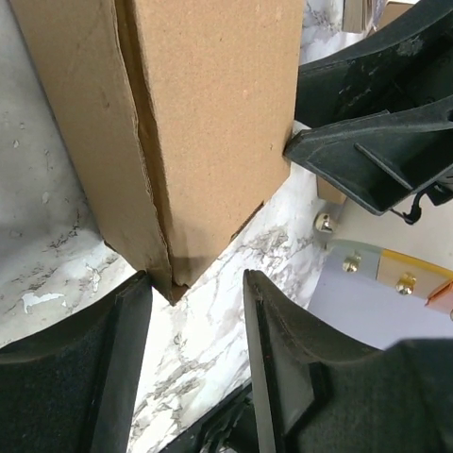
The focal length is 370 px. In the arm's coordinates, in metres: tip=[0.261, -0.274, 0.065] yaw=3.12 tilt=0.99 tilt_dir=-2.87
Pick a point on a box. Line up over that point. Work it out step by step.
Box: at (170, 93)
Spot straight below the gripper: (196, 277)
Gap right in the picture ≈ -0.011 m
Gap up in the picture ≈ 0.075 m
Picture right, in the arm's axes = (cos(yaw), sin(yaw)) = (cos(3.12), sin(3.12)) = (-1.000, 0.022)
Picture up, in the arm's axes = (-sin(yaw), cos(yaw)) = (-0.022, -1.000)
Move = gap right × picture right + gap up × picture up = -0.011 × (-1.000, 0.022) + 0.075 × (-0.022, -1.000) = (0.009, -0.075) m
Target = tip + move = (0.261, -0.274) + (0.009, -0.075) = (0.270, -0.349) m
Distance to move = √(0.009² + (-0.075)²) = 0.076 m
Lined up before the move (within 0.02 m)? 0.076 ≥ 0.02, so no
